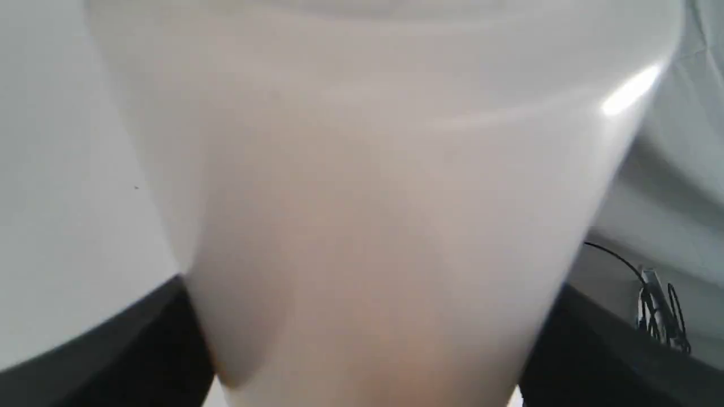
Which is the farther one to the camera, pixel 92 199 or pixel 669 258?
pixel 669 258

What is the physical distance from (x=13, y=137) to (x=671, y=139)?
5.043 feet

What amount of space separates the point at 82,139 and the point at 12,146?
2.6 cm

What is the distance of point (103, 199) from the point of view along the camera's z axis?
0.223m

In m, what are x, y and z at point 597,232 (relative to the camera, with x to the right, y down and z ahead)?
(0.786, 0.199, 1.767)

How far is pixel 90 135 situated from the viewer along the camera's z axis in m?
0.222

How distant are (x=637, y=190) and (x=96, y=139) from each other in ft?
5.385

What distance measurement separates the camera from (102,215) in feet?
0.728

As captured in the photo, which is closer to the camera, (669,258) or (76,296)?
(76,296)

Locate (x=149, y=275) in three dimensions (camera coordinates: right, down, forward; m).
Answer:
(-0.099, 0.046, 0.234)

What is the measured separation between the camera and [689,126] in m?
1.356

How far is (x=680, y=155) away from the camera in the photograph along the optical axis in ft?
4.690

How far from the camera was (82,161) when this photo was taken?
0.218 meters

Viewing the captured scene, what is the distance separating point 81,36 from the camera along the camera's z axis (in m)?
0.224

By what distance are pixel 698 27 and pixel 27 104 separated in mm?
1348

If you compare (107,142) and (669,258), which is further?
(669,258)

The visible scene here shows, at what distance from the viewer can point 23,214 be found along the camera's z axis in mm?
200

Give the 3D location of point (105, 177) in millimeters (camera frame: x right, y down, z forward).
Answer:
(-113, 1, 225)

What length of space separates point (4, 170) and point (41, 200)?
0.056 feet

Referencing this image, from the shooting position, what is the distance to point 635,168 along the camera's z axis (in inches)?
59.46

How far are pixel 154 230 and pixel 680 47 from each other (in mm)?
1328
